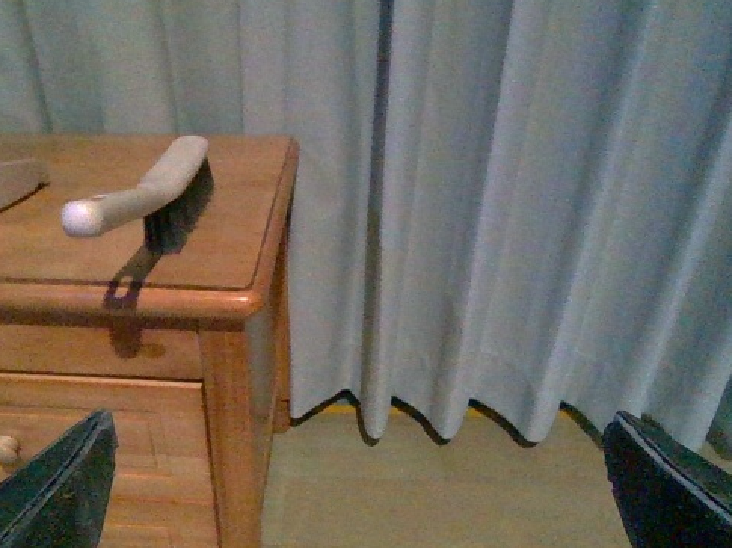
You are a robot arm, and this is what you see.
<question>Give the lateral move that would center the gripper on the brush.</question>
<answer>Left by 11.6 centimetres</answer>
<question>How far forward must the end effector still travel before its fingertips come level with the brush?</question>
<answer>37.8 centimetres</answer>
